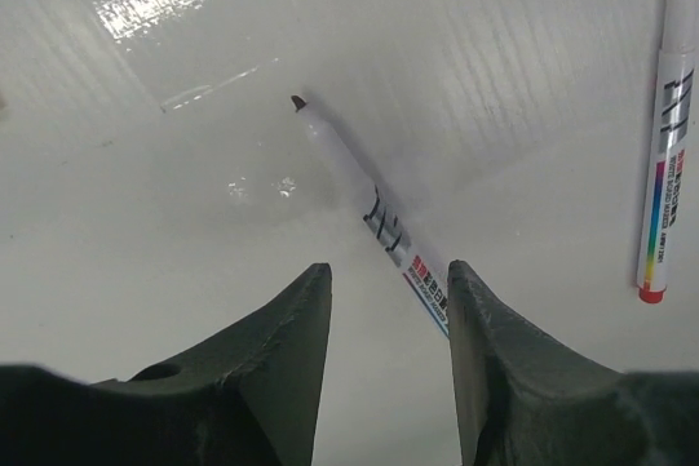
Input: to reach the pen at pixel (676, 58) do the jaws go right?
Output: yes
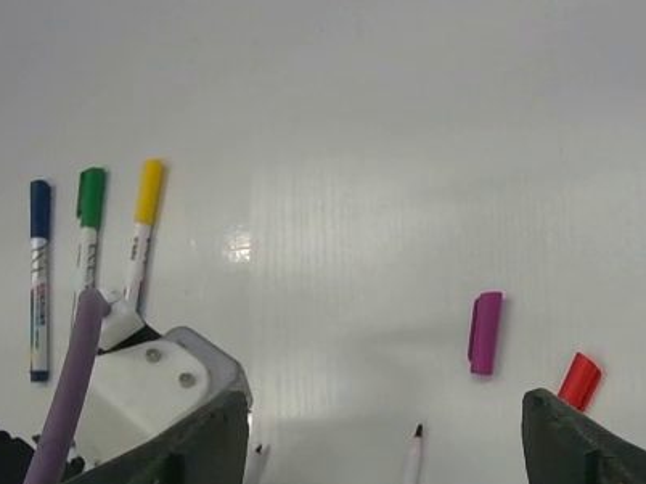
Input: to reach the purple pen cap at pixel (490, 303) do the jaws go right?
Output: yes
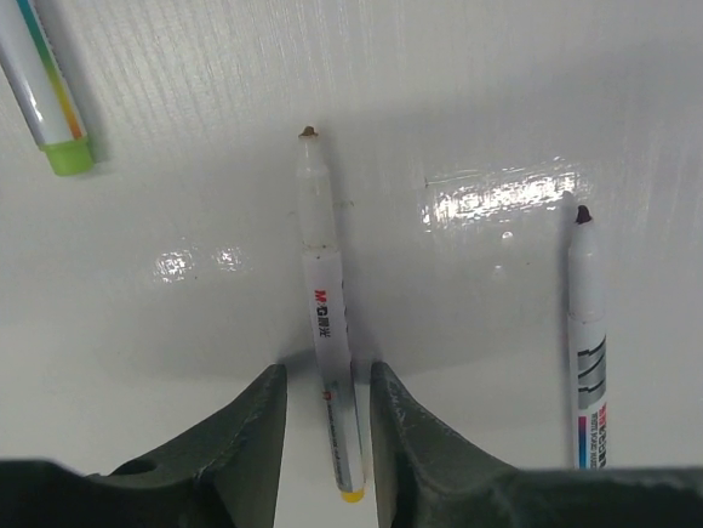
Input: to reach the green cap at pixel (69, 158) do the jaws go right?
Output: no
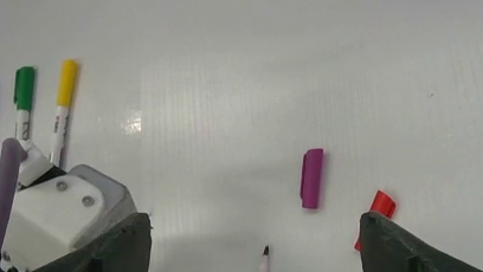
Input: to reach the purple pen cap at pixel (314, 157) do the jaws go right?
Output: yes
